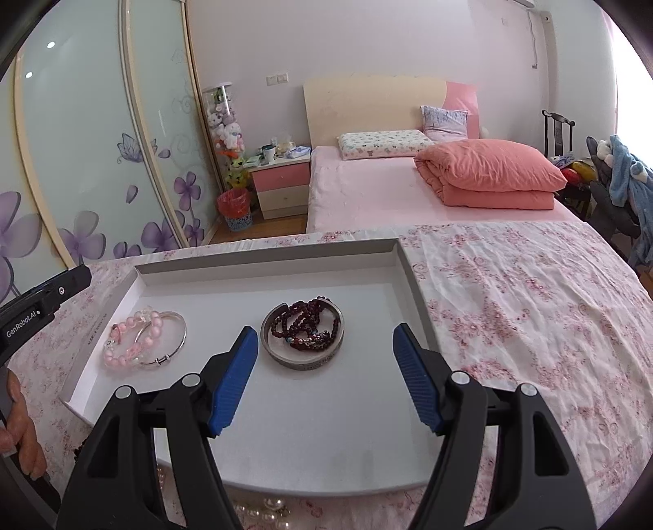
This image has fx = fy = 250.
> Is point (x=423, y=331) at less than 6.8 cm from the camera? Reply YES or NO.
NO
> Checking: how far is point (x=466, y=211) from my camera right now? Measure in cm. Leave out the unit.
92.6
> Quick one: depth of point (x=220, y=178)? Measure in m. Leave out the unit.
2.082
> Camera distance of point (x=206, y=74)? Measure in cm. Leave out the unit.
148.6
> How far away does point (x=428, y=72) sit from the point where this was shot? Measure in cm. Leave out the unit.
151.7
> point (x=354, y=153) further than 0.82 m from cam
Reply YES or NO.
YES
